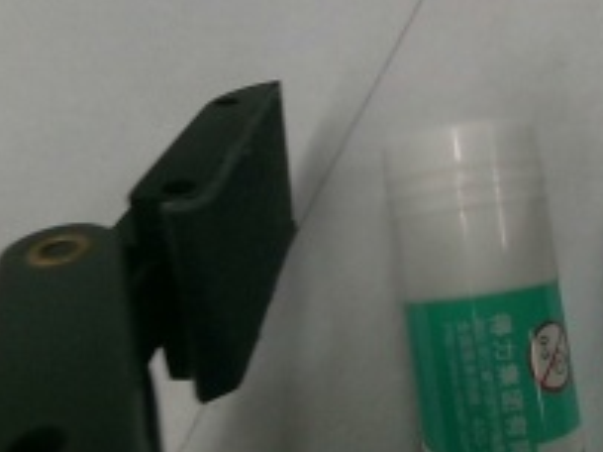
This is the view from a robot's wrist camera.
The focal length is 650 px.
Judging from the image, how far is the glue stick near x=491, y=328 from the point at x=512, y=233? (in centimetres) Tell me briefly. -> Around 1.4 centimetres, point to point.
The point at x=512, y=233 — depth? (in centimetres) Tell me briefly. -> About 9.0 centimetres.
Which one is farther, camera-wise: the glue stick near x=491, y=328 or the point at x=245, y=37? Tell me briefly. -> The point at x=245, y=37 is farther.
What is the distance between the point at x=408, y=156 and the point at x=245, y=37, measured point to point? (in centimetres) Tell me briefly. -> 4.6 centimetres
Please verify whether the lens is less than 5.8 centimetres from the point at x=414, y=206. Answer yes or no. -> No.
does the point at x=28, y=75 exceed 5.5 centimetres in distance from the camera
Answer yes or no. -> Yes.
For the point at x=360, y=135 and the point at x=176, y=292, which is farther from the camera? Tell me briefly. -> The point at x=360, y=135, by depth.
What's the camera depth reading for the point at x=408, y=156? (in centimetres) Tell me briefly. -> The depth is 9.5 centimetres.
